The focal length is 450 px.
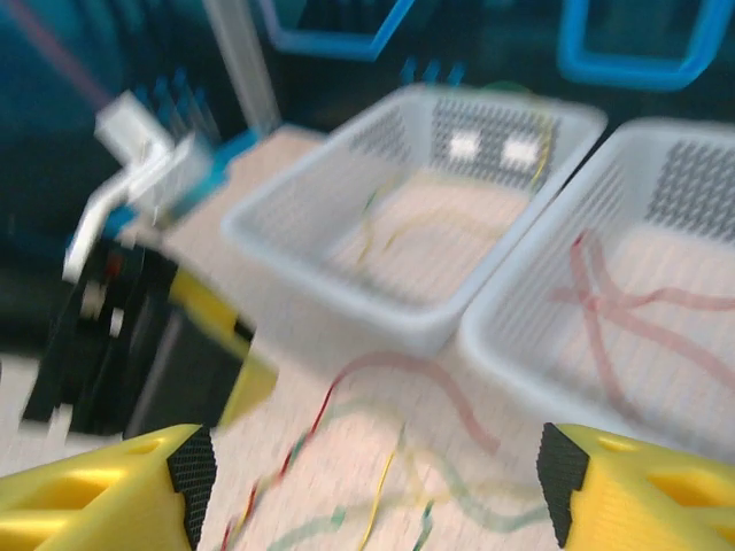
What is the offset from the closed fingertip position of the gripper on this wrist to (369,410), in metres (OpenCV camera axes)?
(-0.001, 0.077, 0.291)

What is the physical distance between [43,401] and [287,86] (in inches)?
28.59

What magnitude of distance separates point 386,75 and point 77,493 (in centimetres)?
64.9

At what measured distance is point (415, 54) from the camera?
58.1cm

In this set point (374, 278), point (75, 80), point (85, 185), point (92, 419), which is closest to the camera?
point (92, 419)

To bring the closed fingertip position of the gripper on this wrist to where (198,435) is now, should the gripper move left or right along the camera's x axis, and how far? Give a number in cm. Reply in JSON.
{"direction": "left", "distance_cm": 3.5}

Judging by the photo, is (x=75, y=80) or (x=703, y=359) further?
(x=75, y=80)

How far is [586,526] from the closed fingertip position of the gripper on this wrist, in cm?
4.0

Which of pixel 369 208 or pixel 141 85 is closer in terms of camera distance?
pixel 369 208

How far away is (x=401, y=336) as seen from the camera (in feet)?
1.243

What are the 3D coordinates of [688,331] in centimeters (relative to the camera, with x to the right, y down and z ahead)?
(27.3, 4.4, 38.0)

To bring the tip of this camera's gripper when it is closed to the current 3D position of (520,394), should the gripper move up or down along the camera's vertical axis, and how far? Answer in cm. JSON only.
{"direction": "down", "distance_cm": 3.3}

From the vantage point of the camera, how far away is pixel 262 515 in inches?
13.15

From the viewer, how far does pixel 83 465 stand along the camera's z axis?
73 mm

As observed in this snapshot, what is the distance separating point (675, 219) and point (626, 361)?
0.189 meters

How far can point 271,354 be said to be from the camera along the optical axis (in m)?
0.445

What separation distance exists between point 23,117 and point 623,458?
0.759 meters

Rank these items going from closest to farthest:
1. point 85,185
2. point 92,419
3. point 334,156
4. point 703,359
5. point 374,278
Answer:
1. point 92,419
2. point 703,359
3. point 374,278
4. point 334,156
5. point 85,185

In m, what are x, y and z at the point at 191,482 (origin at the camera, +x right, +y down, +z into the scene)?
(-0.034, 0.039, 0.085)

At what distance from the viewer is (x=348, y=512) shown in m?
0.326

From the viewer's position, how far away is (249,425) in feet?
1.282

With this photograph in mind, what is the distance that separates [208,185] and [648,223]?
459 mm

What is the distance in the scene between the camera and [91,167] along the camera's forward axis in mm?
673

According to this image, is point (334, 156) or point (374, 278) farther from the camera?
point (334, 156)

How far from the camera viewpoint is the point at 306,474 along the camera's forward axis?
35.2 cm

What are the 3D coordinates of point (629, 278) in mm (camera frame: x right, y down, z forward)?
(252, -2, 432)

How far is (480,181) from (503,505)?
0.398 meters
